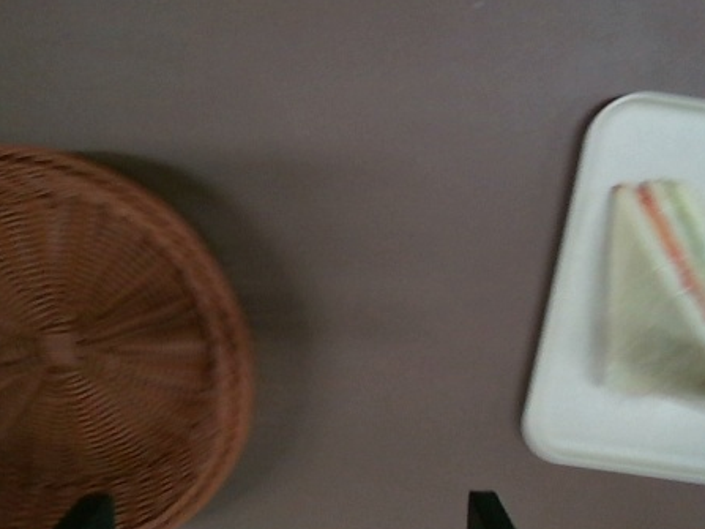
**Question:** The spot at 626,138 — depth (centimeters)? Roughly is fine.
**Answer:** 39

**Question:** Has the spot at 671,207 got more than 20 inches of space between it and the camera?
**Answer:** no

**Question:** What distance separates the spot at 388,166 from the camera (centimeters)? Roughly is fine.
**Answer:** 41

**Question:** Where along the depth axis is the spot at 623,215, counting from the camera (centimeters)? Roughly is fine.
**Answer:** 40

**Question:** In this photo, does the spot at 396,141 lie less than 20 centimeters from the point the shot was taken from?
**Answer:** no

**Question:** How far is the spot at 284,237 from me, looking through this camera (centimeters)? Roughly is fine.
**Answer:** 43

